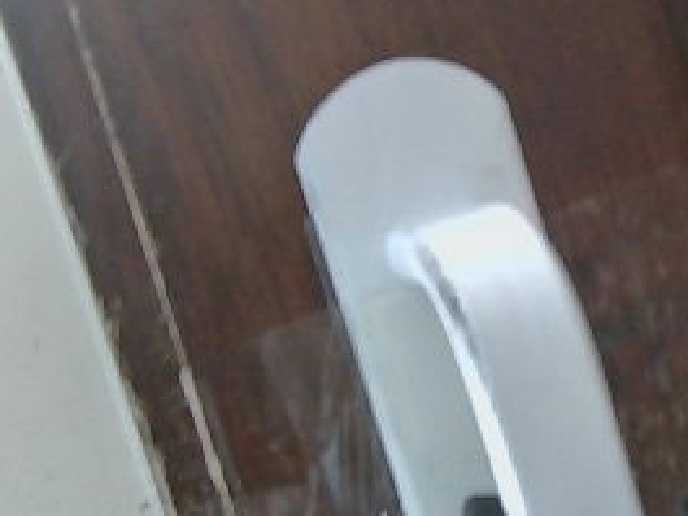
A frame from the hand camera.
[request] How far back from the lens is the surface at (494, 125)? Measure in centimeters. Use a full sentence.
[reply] The surface at (494, 125) has a depth from the camera of 17.0 cm.
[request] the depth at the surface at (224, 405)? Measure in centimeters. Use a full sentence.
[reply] From the viewpoint of this photo, the surface at (224, 405) is 19.1 cm away.
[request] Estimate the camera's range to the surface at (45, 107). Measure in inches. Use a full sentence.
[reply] The range from the camera to the surface at (45, 107) is 8.2 in.
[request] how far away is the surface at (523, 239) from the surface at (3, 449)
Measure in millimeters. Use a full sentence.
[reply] A string stretched from the surface at (3, 449) to the surface at (523, 239) would measure 111 mm.
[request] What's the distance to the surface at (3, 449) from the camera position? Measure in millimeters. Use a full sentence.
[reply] The distance from the camera to the surface at (3, 449) is 215 mm.
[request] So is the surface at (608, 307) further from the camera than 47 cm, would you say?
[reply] No.
